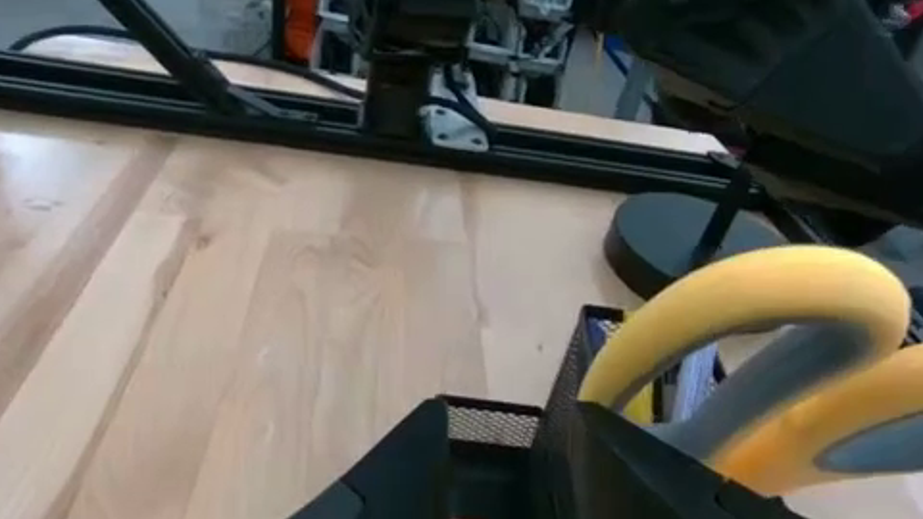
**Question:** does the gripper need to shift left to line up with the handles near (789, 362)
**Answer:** nope

